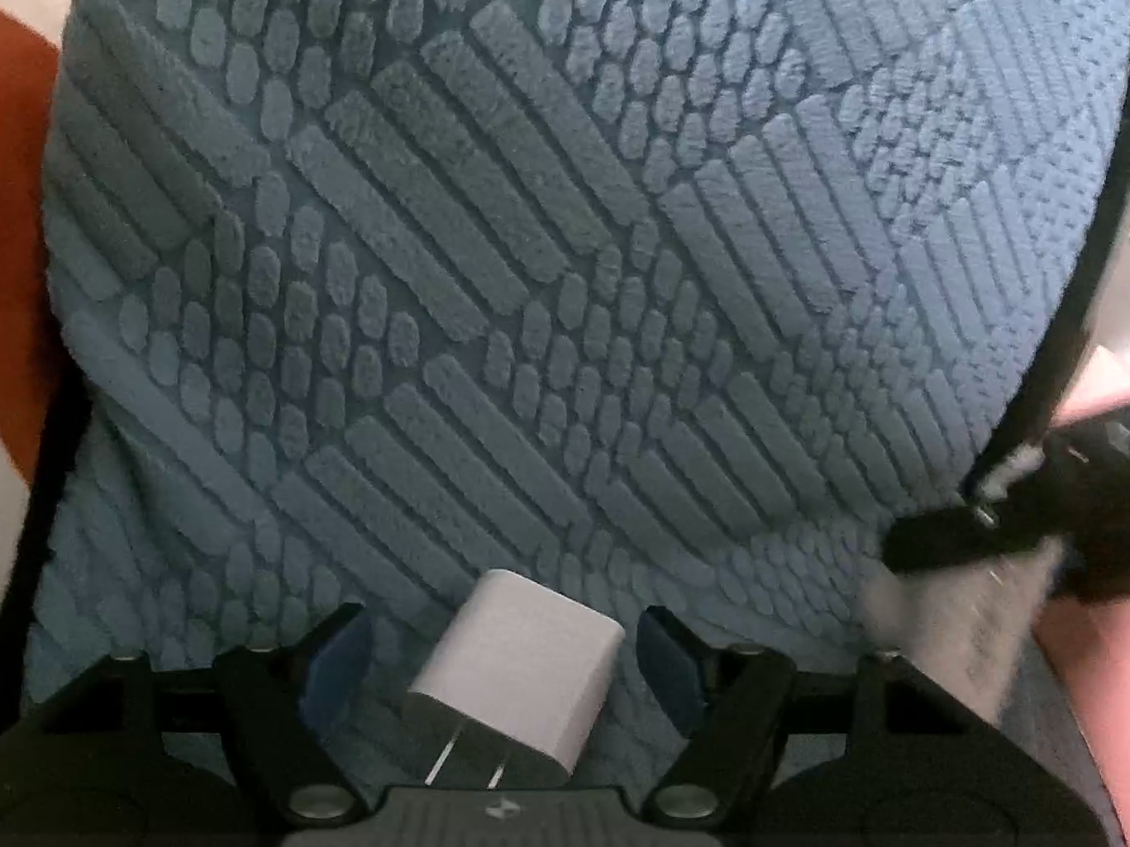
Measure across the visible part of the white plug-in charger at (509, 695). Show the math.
Actual size ≈ 4.2 cm
Edge pixels: (430, 657), (589, 733)
Size in pixels = √((589 - 430)² + (733 - 657)²) = 176 px
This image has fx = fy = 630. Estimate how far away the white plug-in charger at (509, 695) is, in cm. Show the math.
Distance from the camera = focal length · actual size / size in pixels = 630 · 4.2 / 176 = 15.0 cm
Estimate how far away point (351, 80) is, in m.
0.11
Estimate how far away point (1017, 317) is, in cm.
19.3
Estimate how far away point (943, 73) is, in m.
0.13
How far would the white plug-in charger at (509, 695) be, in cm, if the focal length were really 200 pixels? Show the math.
Distance from the camera = focal length · actual size / size in pixels = 200 · 4.2 / 176 = 4.8 cm
